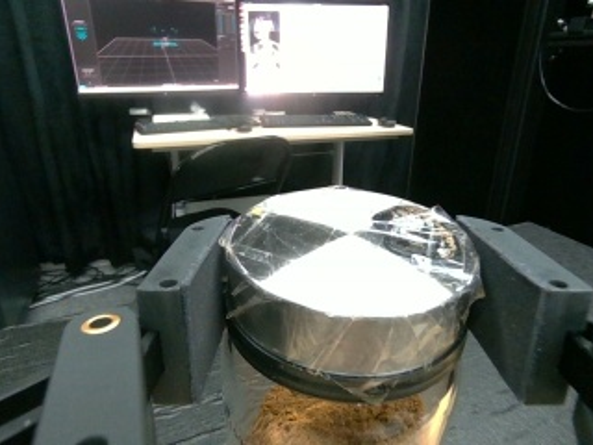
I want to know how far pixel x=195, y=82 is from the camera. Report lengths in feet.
About 6.0 ft
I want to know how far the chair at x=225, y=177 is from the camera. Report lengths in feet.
About 3.8 ft
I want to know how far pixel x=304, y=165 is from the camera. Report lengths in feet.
About 6.7 ft
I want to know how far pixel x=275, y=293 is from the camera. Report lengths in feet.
About 0.2 ft
